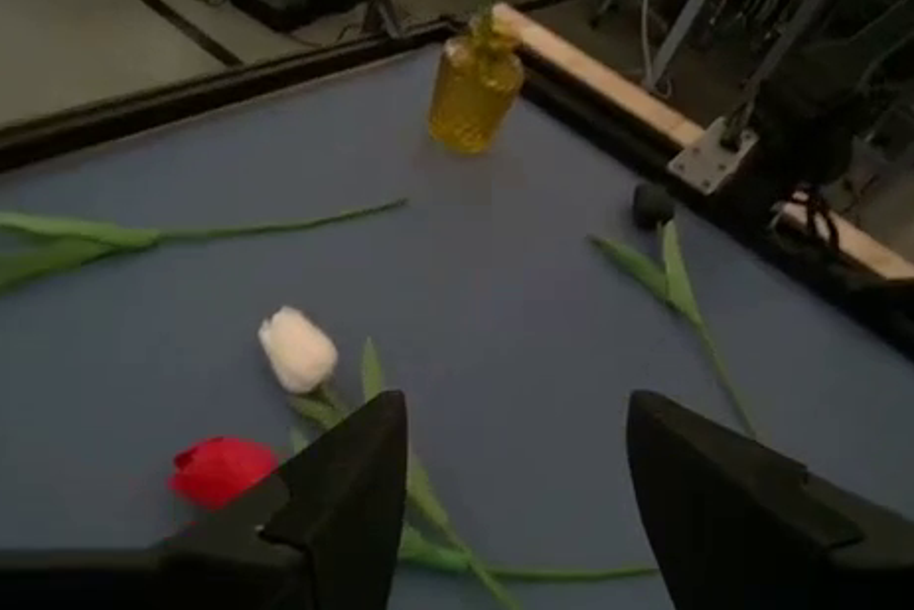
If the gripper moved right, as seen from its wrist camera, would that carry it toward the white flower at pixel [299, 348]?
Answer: No.
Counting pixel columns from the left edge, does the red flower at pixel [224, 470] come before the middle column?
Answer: Yes.
